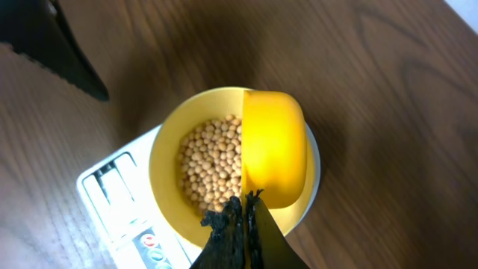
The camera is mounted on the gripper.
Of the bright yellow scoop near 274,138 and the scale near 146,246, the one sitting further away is the scale.
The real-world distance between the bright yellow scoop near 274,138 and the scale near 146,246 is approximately 18 cm.
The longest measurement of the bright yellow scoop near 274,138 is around 6 cm.
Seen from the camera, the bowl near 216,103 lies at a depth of 19 cm.
